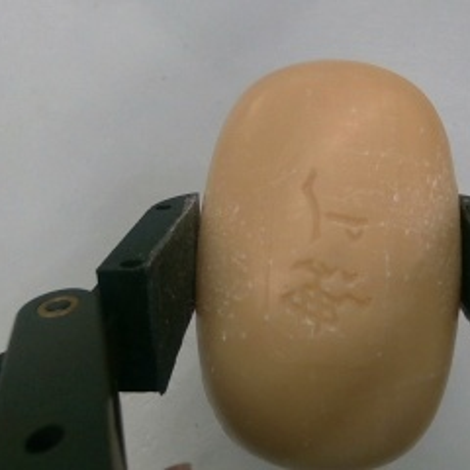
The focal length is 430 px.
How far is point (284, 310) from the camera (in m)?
0.076
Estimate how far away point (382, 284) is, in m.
0.076
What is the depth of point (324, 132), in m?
0.080
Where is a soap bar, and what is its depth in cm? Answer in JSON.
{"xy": [328, 257], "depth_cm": 7.6}
